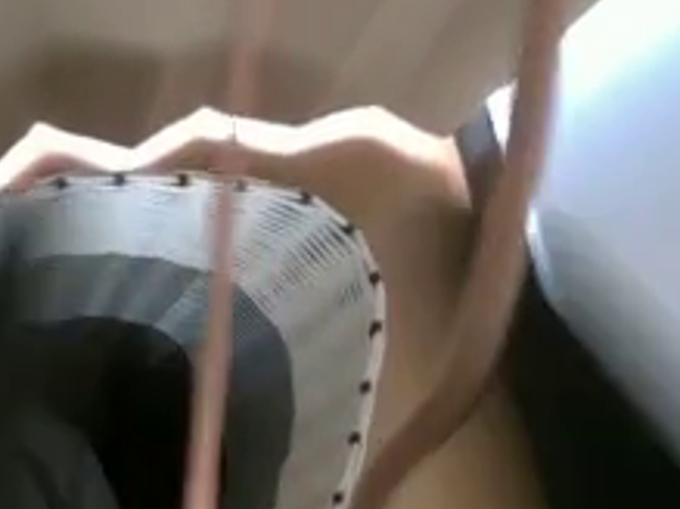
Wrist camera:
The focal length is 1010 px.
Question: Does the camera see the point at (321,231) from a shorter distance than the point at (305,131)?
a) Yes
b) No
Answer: a

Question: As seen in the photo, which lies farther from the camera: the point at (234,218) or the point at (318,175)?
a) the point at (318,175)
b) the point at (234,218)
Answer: a

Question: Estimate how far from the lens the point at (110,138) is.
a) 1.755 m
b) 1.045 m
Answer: b

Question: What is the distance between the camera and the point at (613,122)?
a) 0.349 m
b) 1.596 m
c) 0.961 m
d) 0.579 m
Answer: c

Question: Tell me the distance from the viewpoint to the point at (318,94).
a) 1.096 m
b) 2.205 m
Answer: a

